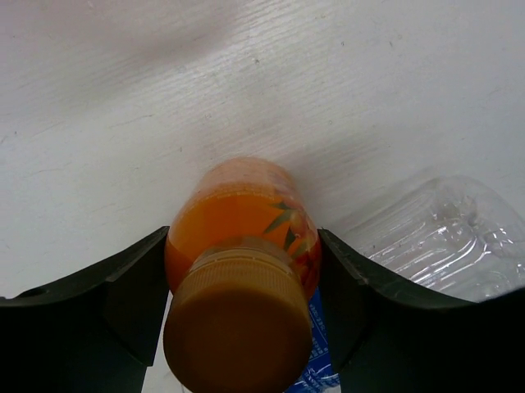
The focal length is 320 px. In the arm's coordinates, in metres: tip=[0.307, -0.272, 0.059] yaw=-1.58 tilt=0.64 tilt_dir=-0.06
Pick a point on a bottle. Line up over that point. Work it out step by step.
Bottle: pixel (243, 253)
Going straight down, the gripper lands at: (244, 235)
Gap right in the picture ~ 0.000 m
Gap up in the picture ~ 0.015 m, ignoring height (the point only appears below the landing spot because of the viewpoint)
Picture right, in the arm's axes = (cos(yaw), sin(yaw)) = (cos(-1.58), sin(-1.58)) = (-0.009, -1.000)
Picture up, in the arm's axes = (-sin(yaw), cos(yaw)) = (1.000, -0.009)
Move = gap right * picture right + gap up * picture up = 0.000 * (-0.009, -1.000) + 0.015 * (1.000, -0.009) = (0.015, 0.000) m
Target = tip + move = (0.307, -0.272) + (0.015, 0.000) = (0.322, -0.272) m
Distance to move = sqrt(0.015**2 + 0.000**2) = 0.015 m
Lined up already (within 0.02 m)? 0.015 < 0.02, so yes
